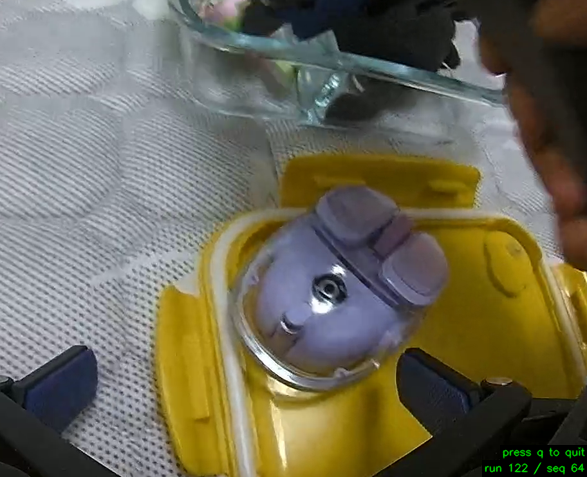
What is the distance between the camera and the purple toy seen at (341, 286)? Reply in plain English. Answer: 6.3 in, roughly.
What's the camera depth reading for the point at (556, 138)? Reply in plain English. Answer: Depth: 4.6 in.
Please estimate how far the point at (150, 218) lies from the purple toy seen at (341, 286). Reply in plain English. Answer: Straight line: 3.3 in.
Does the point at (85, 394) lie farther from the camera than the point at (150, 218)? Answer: No.
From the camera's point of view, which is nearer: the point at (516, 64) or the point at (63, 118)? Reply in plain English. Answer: Pretty sure it's the point at (516, 64).
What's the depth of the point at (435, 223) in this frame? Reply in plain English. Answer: 9.2 in from the camera.
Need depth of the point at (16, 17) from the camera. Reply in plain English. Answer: 8.8 in, roughly.
